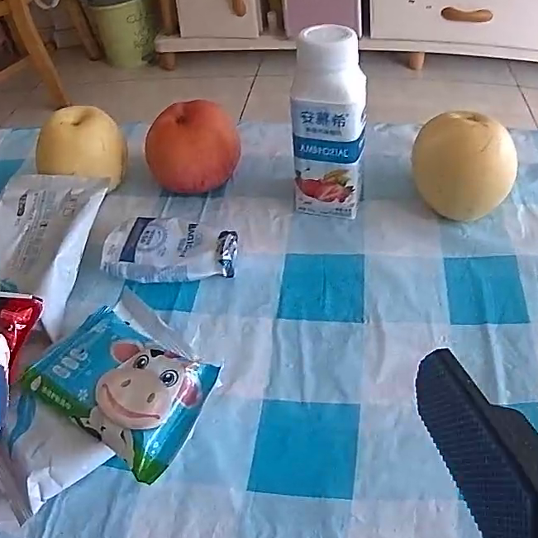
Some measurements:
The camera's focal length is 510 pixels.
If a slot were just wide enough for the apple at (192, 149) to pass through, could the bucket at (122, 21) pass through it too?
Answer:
No.
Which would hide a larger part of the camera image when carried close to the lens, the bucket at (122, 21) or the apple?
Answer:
The bucket.
